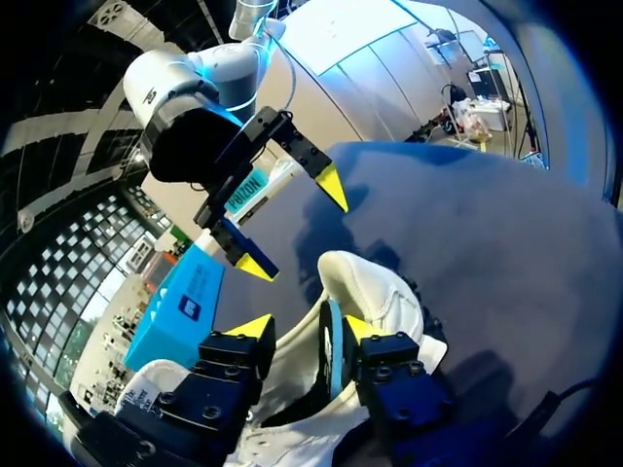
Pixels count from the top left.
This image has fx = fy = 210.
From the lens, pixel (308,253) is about 15 inches away.
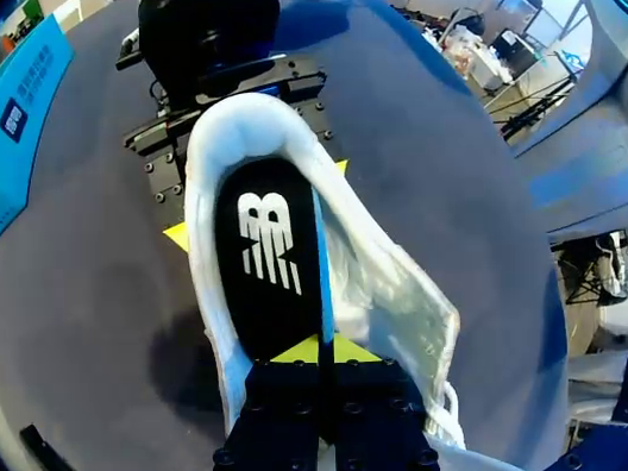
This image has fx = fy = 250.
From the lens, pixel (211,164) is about 4 inches away.
